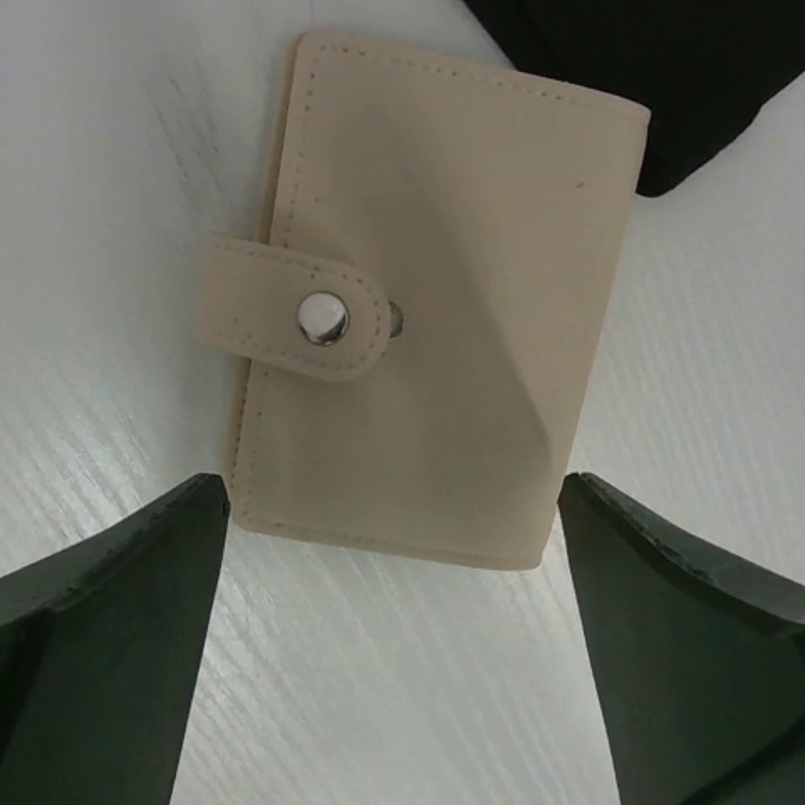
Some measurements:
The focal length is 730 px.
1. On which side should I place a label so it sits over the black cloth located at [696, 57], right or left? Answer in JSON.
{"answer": "right"}
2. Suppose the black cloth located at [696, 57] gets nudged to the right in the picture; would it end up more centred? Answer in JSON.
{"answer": "no"}
